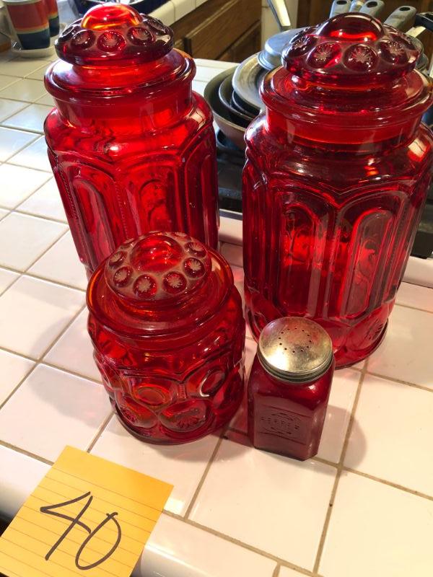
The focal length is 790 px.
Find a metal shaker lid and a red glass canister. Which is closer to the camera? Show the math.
Metal shaker lid: pixel (295, 349), depth ~ 60.9 cm
Red glass canister: pixel (129, 133), depth ~ 67.3 cm
Depths: 60.9 < 67.3
Closer to the camera: metal shaker lid
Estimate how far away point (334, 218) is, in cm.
63.5
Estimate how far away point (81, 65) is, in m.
0.642
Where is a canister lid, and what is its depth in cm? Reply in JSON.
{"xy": [159, 286], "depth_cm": 59.7}
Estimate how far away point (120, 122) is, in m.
0.666
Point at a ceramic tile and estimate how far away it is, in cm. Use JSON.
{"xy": [267, 500], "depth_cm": 65.3}
